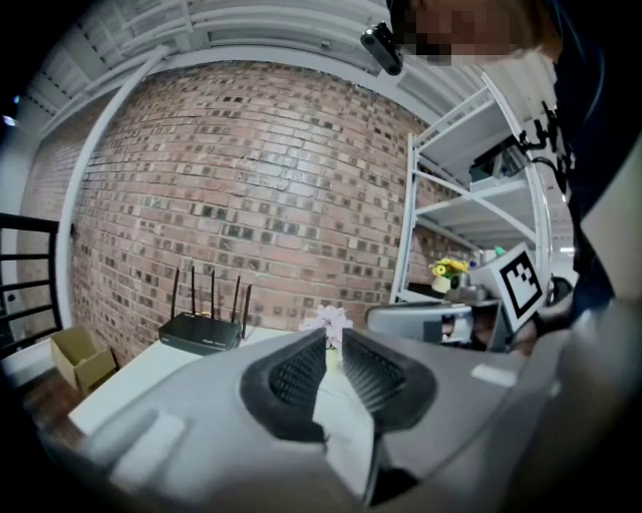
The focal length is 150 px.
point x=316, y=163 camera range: 64 centimetres
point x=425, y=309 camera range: 12 centimetres
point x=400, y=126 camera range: 76 centimetres
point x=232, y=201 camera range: 56 centimetres
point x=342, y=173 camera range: 67 centimetres
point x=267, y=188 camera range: 59 centimetres
